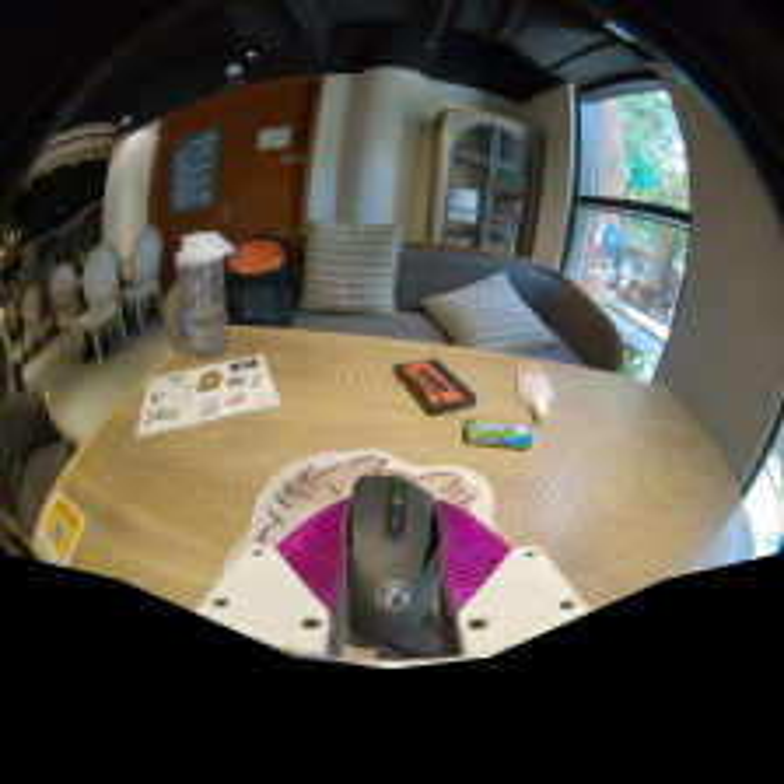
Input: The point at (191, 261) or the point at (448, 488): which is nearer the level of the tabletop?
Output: the point at (448, 488)
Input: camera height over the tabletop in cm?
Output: roughly 25 cm
